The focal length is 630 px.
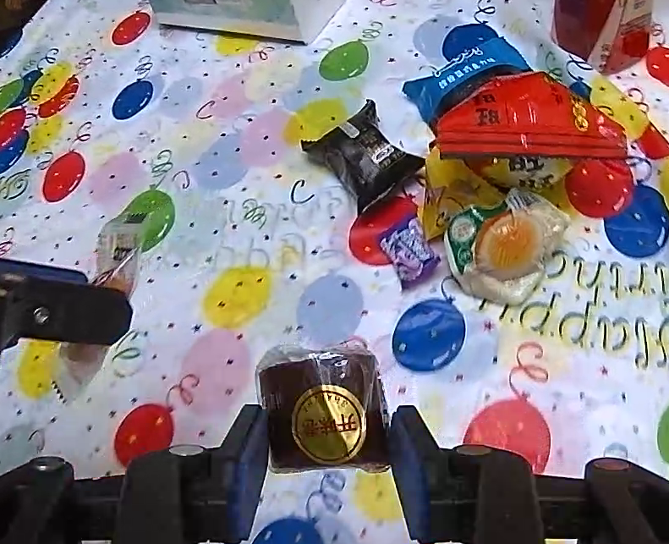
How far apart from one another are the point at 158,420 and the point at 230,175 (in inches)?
6.80

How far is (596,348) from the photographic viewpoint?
1.019ft

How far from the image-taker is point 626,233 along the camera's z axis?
13.42 inches

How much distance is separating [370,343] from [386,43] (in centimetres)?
24.7

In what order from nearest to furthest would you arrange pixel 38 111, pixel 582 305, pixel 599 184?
pixel 582 305
pixel 599 184
pixel 38 111

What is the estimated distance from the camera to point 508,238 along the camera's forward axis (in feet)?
1.052

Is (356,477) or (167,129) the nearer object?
(356,477)

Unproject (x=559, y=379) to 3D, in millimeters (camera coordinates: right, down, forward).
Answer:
(115, 55, 307)

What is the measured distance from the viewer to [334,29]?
1.579 ft

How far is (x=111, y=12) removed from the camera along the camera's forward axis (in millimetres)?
578

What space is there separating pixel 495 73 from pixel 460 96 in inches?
1.10

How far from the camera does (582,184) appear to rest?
1.195ft

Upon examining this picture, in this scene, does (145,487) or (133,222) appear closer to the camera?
(145,487)

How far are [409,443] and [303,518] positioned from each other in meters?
0.208

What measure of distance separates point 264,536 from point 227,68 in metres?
0.352

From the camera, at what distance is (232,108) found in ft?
1.500

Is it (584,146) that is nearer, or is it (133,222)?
(584,146)

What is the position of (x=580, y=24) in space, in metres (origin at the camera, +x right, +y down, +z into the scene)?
(0.165, -0.166, 0.378)

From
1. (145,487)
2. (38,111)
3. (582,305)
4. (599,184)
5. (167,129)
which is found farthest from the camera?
(38,111)

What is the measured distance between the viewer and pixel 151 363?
0.360 m

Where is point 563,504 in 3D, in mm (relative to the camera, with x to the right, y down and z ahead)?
(35, 35, 87)

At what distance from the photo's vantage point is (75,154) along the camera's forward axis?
1.536ft

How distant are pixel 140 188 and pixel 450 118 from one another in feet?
0.768
